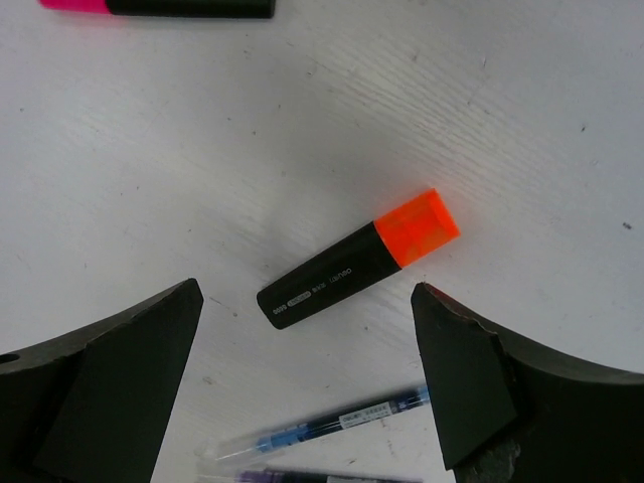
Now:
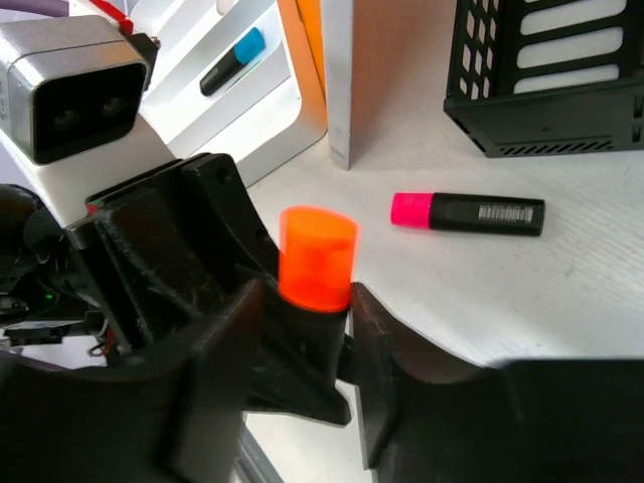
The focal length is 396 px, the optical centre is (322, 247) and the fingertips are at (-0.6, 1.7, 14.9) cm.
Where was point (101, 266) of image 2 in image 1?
out of view
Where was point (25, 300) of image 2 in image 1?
out of view
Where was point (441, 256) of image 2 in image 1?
[141, 63]
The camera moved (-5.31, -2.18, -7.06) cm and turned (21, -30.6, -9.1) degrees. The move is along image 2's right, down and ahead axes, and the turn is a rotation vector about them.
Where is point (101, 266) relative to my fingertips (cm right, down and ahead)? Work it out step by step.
Same point in image 1: out of view, so can't triangulate
Depth ≈ 15.8 cm
Right of the camera = (x − centre x) × depth / focal length = (101 − 322) × 15.8 / 396 = -8.8 cm
Down from the camera = (y − centre y) × depth / focal length = (266 − 247) × 15.8 / 396 = 0.8 cm
Offset = (right, down, depth) − fingertips = (-8.8, 0.8, 15.8) − (-0.6, 1.7, 14.9) = (-8.2, -0.9, 0.9) cm
Would the fingertips close on that exact spot? no
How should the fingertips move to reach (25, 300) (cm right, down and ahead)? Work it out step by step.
Same point in image 1: out of view, so can't triangulate
Depth ≈ 22.5 cm
Right of the camera ≈ -17.1 cm
Down from the camera ≈ 3.1 cm
Offset = (right, down, depth) − fingertips = (-17.1, 3.1, 22.5) − (-0.6, 1.7, 14.9) = (-16.5, 1.4, 7.6) cm
Would the fingertips close on that exact spot? no
